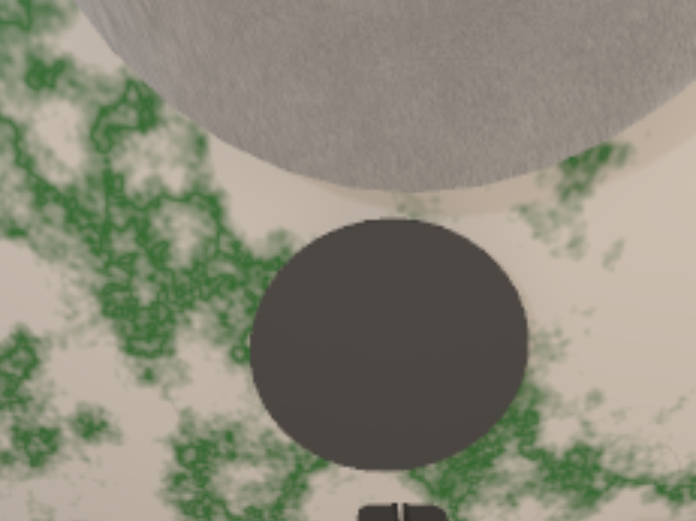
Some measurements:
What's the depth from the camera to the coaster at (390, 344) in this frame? 184 millimeters
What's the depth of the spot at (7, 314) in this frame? 181 millimeters
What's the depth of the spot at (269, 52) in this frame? 152 millimeters
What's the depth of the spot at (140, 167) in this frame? 169 millimeters
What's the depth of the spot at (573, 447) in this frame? 202 millimeters
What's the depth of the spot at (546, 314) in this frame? 187 millimeters
